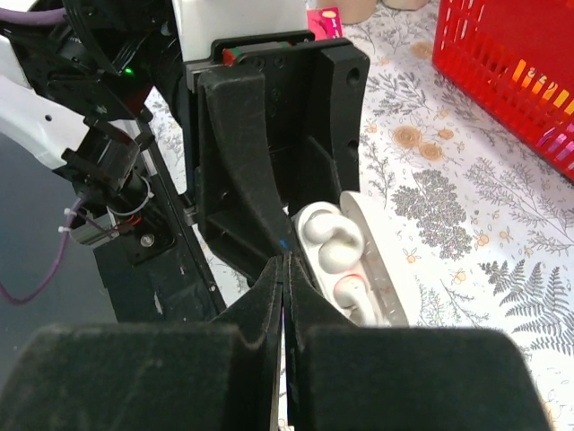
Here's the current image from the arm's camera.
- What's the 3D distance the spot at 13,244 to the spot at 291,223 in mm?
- approx. 543 millimeters
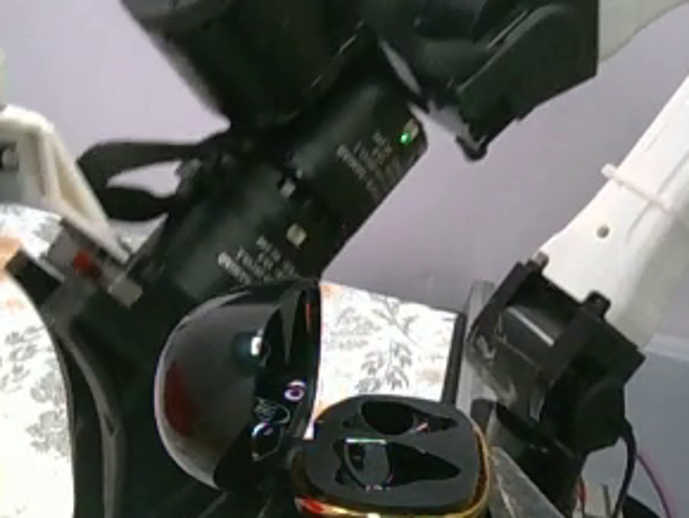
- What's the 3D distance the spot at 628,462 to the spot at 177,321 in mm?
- approx. 377 millimeters
